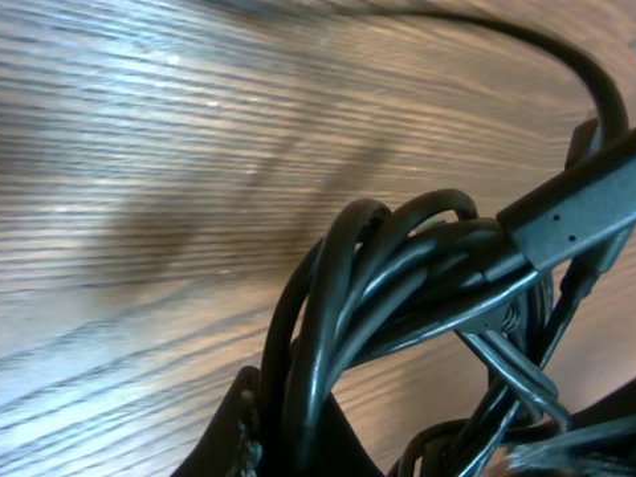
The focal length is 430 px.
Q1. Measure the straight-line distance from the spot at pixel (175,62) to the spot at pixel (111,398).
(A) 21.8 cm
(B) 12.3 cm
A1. B

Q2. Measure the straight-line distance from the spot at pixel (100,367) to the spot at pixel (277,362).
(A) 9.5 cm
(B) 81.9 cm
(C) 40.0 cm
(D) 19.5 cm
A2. A

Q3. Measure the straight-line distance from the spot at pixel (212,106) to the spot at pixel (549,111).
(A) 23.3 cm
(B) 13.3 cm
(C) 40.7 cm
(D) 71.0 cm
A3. A

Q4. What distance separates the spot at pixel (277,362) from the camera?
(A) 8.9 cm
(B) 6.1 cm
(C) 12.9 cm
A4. A

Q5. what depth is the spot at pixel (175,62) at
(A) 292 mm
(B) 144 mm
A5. B

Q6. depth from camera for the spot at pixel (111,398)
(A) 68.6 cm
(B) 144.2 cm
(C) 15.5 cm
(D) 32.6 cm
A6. C

